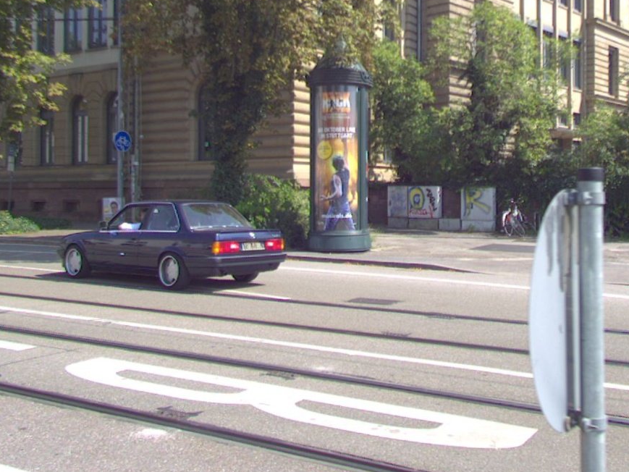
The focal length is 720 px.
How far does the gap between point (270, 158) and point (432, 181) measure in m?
5.79

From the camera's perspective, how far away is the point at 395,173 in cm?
2680

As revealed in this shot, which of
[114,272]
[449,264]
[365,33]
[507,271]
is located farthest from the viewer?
[365,33]

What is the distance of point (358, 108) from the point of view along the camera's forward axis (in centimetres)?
1749

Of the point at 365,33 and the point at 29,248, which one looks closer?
the point at 365,33

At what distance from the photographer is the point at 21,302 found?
10200 millimetres

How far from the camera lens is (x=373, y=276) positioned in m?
13.6

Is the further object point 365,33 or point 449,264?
point 365,33

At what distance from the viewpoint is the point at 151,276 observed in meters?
11.5

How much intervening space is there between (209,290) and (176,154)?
18.3 meters

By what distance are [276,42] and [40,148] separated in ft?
65.4

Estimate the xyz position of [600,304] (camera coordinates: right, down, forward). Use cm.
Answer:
(386, 90, 952)

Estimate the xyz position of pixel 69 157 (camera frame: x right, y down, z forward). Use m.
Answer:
(-10.59, -3.39, 32.54)

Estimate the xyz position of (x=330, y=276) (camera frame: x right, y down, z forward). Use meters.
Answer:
(0.33, 0.72, 13.61)

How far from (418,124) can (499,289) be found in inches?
575

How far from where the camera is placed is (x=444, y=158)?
2528cm

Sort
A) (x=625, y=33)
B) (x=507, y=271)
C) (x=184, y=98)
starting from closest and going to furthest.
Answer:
(x=507, y=271) → (x=184, y=98) → (x=625, y=33)

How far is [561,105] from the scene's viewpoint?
2376cm

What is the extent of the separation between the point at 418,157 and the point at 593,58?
22.0 metres

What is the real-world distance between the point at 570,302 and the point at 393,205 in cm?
1626

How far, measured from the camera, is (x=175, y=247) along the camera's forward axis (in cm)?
1103

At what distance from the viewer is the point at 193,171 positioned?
27577mm

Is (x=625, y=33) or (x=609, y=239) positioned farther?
(x=625, y=33)
